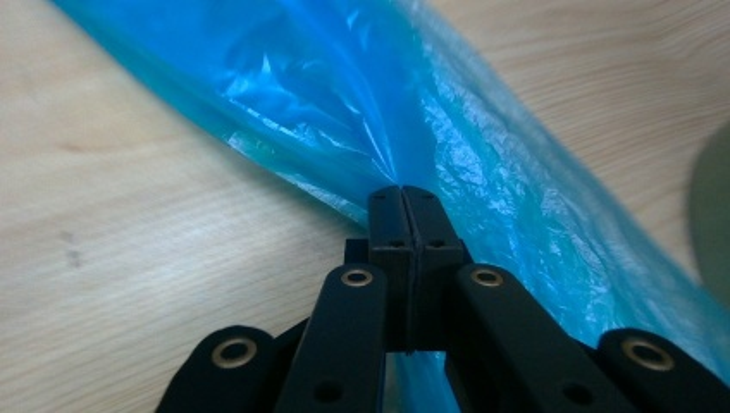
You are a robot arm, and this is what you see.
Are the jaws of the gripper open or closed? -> The jaws of the gripper are closed.
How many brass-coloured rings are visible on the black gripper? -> Four brass-coloured rings are visible on the gripper.
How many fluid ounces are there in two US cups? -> There are 16 US fluid ounces in two US cups.
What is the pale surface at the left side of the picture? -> A surface with a wood grain
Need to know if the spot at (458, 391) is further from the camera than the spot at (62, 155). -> no
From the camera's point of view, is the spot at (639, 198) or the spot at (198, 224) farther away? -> the spot at (639, 198)
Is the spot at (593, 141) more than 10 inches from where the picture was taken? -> no
